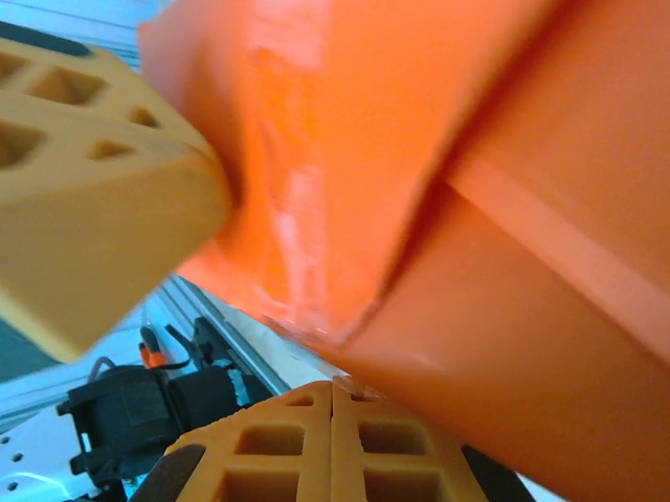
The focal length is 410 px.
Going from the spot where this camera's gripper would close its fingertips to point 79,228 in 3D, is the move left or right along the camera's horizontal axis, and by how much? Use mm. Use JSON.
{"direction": "left", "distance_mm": 36}

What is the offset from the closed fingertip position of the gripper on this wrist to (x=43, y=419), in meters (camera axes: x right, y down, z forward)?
(-0.224, 0.099, 0.222)

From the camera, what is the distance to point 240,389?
1.336 ft

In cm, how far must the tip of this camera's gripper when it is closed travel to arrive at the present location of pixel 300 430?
2.4

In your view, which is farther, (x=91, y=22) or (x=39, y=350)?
(x=91, y=22)

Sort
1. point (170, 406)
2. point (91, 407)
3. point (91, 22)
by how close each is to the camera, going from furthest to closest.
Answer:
point (91, 22), point (170, 406), point (91, 407)

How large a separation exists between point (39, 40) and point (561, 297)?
9.5 centimetres

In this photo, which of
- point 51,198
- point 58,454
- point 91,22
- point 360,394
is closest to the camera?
point 51,198

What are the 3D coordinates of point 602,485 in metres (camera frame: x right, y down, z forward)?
(0.026, 0.023, 0.039)

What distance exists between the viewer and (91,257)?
0.200 feet

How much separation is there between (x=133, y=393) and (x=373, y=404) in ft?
1.090

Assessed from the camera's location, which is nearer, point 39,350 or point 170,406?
point 39,350

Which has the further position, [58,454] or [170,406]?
[170,406]

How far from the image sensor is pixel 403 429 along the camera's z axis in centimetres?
7.2

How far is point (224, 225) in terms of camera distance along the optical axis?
7.8 cm

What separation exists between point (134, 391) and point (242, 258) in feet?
1.090

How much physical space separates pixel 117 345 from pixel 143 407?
406 millimetres

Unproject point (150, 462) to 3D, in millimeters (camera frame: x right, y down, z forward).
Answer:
(-147, 173, 331)

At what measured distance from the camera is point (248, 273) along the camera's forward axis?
0.244ft

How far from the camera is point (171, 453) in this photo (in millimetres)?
62

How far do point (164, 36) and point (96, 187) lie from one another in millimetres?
54

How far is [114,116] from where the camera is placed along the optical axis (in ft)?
0.220

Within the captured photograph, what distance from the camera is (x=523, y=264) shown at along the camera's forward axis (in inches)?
1.42

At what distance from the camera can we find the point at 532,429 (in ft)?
0.136

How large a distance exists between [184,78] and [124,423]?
0.330 meters

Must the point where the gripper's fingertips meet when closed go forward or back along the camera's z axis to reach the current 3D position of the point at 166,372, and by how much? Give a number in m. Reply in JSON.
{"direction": "forward", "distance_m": 0.315}

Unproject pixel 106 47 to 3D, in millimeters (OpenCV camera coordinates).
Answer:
(-278, -247, 502)
